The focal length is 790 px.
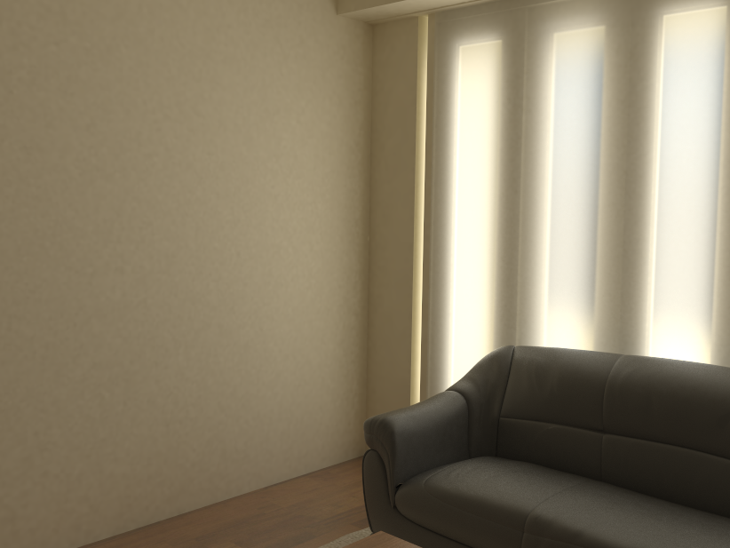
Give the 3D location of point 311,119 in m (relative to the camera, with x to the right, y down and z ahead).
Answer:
(-0.30, -0.85, 4.33)

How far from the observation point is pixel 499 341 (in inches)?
162

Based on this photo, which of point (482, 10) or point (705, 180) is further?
point (482, 10)

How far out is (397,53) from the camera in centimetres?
451

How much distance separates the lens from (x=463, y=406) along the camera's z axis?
3.65 metres

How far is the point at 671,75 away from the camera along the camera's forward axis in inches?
135

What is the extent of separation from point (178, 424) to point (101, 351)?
0.58 m

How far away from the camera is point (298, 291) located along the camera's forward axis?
4362mm

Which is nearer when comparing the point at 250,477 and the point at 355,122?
the point at 250,477

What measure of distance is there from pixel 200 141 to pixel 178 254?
56 cm

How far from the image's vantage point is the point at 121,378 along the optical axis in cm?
361

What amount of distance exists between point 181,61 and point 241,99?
38 cm

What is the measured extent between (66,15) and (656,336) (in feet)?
9.57

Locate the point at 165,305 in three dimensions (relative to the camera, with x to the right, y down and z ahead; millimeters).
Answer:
(-951, 148, 3743)

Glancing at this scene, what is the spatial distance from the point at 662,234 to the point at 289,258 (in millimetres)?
1902

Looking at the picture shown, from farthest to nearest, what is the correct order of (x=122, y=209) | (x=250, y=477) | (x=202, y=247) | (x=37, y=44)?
(x=250, y=477) > (x=202, y=247) > (x=122, y=209) > (x=37, y=44)

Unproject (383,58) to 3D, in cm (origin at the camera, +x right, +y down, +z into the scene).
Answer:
(11, -126, 458)

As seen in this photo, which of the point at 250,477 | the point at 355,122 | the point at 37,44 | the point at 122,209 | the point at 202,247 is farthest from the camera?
the point at 355,122

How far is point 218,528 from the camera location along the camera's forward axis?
3.76m

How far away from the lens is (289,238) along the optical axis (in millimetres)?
4277

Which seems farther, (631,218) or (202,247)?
(202,247)

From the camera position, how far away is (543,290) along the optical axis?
3928mm

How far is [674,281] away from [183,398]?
235cm
